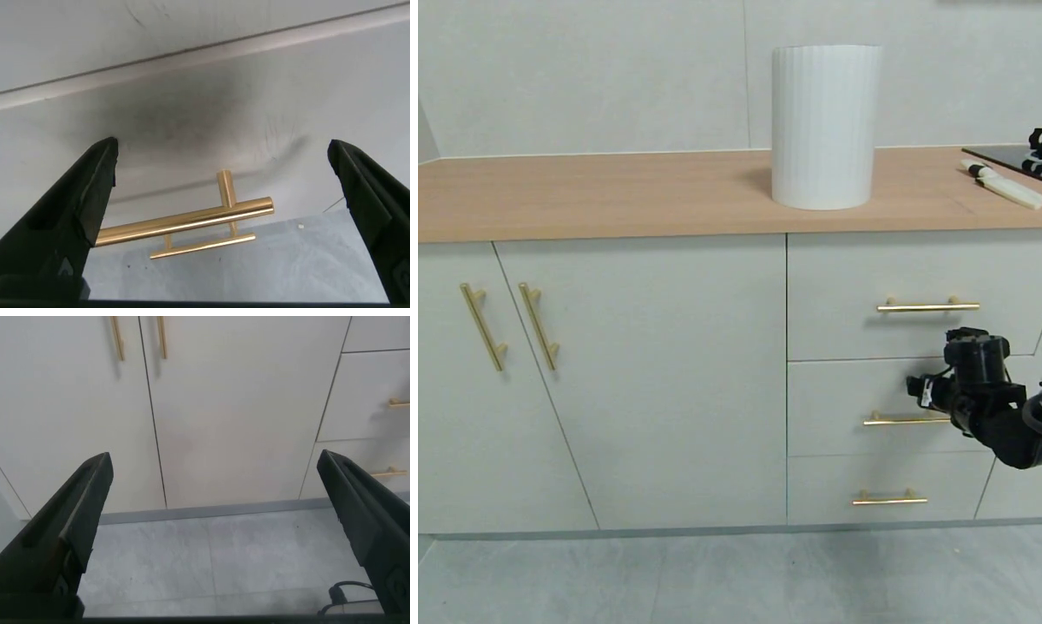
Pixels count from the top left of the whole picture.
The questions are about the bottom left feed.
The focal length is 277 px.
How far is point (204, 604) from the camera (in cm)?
70.8
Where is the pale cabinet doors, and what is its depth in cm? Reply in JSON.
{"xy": [240, 410], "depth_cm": 62.2}
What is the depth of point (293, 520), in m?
0.913
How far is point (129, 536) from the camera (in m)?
0.886
